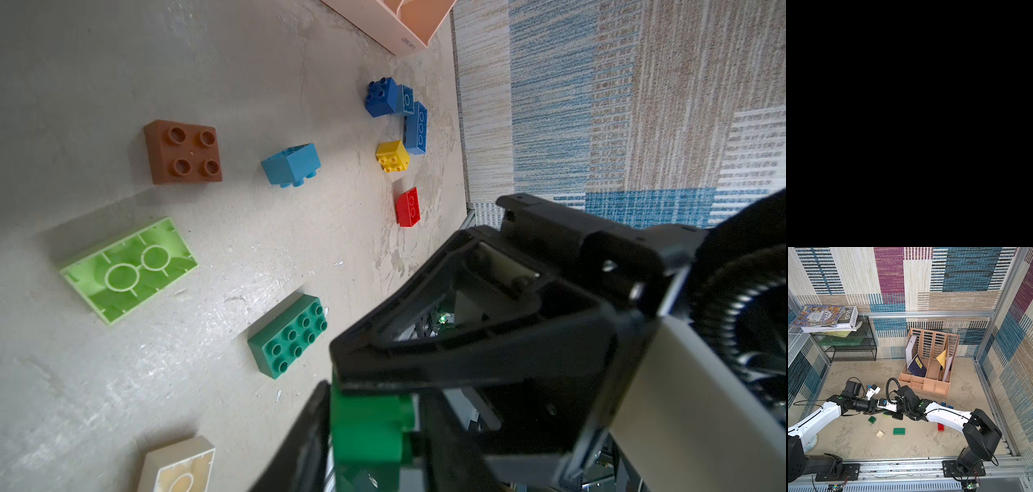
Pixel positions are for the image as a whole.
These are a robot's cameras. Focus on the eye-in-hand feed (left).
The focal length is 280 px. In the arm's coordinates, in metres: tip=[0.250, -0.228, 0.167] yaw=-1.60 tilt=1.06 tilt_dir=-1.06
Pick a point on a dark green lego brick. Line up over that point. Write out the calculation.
Dark green lego brick: at (369, 425)
Where the gripper would land: (191, 324)
Error right in the picture ≈ -0.016 m, after correcting for the viewing angle (in raw pixels, the point is right of the landing spot)
Error up in the picture ≈ 0.000 m
Picture right, in the arm's axes = (cos(yaw), sin(yaw)) = (cos(-1.60), sin(-1.60)) = (-0.029, -1.000)
Picture up, in the arm's axes = (-sin(yaw), cos(yaw)) = (1.000, -0.029)
Move = error right * picture right + error up * picture up = -0.016 * (-0.029, -1.000) + 0.000 * (1.000, -0.029) = (0.000, 0.016) m
Goal = tip + move = (0.250, -0.228) + (0.000, 0.016) = (0.250, -0.212) m
Length of the move = sqrt(0.000^2 + 0.016^2) = 0.016 m
Lined up already (within 0.02 m)? 0.016 < 0.02, so yes
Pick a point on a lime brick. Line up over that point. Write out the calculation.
Lime brick: at (127, 269)
Where the gripper would land: (191, 324)
Error right in the picture ≈ -0.035 m
Error up in the picture ≈ 0.037 m
Picture right, in the arm's axes = (cos(yaw), sin(yaw)) = (cos(-1.60), sin(-1.60)) = (-0.029, -1.000)
Picture up, in the arm's axes = (-sin(yaw), cos(yaw)) = (1.000, -0.029)
Move = error right * picture right + error up * picture up = -0.035 * (-0.029, -1.000) + 0.037 * (1.000, -0.029) = (0.038, 0.034) m
Goal = tip + move = (0.250, -0.228) + (0.038, 0.034) = (0.288, -0.194) m
Length of the move = sqrt(0.038^2 + 0.034^2) = 0.051 m
Lined up already (within 0.02 m)? 0.051 >= 0.02, so no
